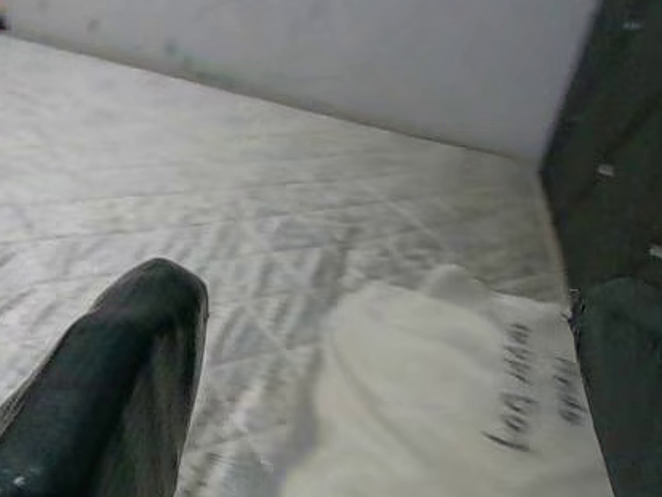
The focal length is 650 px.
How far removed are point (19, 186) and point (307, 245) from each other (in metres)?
0.425

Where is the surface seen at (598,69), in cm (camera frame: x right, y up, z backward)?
(45.4, 30.3, -110.6)

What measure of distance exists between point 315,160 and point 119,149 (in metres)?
0.345

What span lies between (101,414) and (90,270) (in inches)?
31.08

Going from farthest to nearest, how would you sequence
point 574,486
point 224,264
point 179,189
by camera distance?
point 179,189 > point 224,264 > point 574,486

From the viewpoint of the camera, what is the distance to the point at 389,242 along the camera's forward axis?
3.273ft

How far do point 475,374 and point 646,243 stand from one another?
1.123 feet

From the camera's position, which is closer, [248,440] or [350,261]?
[248,440]

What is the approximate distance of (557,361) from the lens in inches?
20.89

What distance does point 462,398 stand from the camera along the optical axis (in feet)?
1.576

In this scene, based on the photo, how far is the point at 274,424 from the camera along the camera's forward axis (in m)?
0.645

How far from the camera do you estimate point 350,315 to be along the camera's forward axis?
0.648 m

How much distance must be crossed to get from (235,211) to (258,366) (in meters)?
0.345

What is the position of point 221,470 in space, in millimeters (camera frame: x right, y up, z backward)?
(-99, -202, -586)

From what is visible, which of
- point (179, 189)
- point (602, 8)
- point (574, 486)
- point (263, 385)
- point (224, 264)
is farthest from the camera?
point (602, 8)

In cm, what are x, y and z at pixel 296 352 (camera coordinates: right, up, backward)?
(-3.9, -11.9, -74.2)

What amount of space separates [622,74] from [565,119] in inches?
10.97

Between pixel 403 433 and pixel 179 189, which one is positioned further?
pixel 179 189

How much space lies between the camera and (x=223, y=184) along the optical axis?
106.3 cm

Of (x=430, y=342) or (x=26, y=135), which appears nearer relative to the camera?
(x=430, y=342)

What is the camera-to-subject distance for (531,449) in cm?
43.3

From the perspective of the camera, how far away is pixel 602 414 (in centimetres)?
9.4

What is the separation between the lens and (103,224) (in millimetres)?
898
